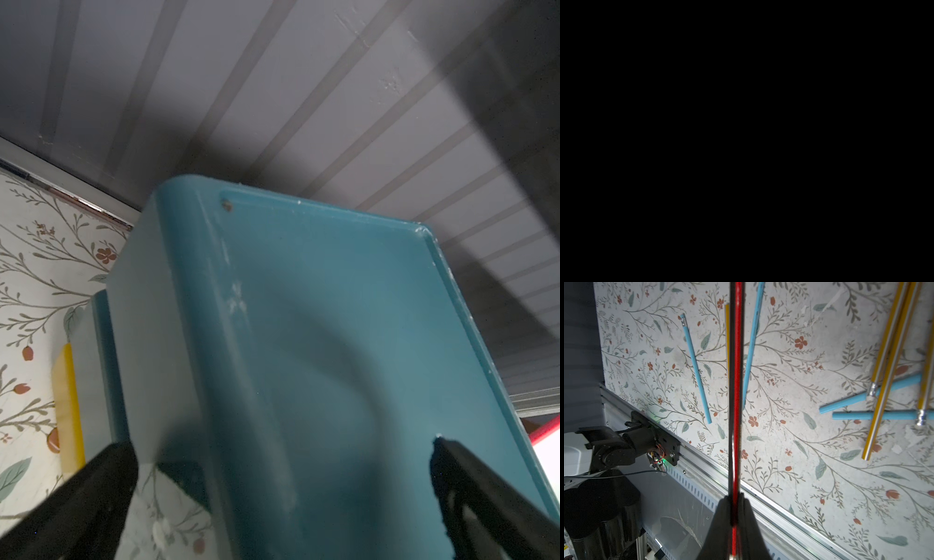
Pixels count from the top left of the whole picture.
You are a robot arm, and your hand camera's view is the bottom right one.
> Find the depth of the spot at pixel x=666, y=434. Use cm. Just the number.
37.2
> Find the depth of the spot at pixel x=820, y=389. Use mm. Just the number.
203
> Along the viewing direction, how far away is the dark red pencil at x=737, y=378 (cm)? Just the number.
7.2
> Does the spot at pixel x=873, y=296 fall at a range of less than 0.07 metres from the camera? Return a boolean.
False
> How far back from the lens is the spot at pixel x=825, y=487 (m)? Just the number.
0.231
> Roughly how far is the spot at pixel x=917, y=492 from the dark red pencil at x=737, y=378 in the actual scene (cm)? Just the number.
24.0
